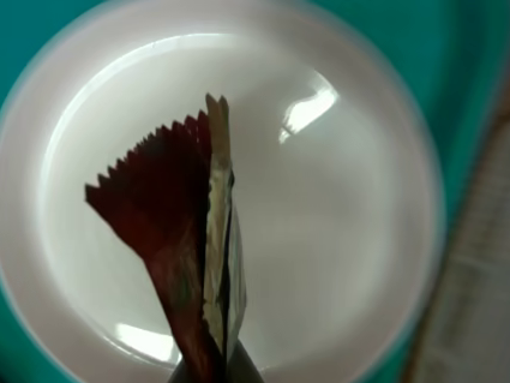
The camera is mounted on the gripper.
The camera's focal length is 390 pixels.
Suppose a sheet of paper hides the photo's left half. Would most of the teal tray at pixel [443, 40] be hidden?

no

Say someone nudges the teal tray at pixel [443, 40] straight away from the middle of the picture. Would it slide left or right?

right

